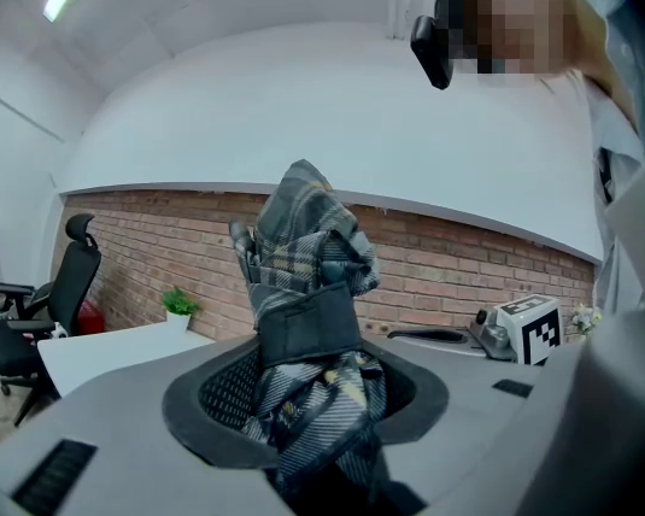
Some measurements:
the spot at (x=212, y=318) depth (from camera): 744 mm
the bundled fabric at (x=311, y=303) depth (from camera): 97 mm
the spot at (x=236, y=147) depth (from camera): 673 mm
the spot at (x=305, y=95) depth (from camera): 671 mm
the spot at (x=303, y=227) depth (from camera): 102 mm
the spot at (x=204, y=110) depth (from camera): 731 mm
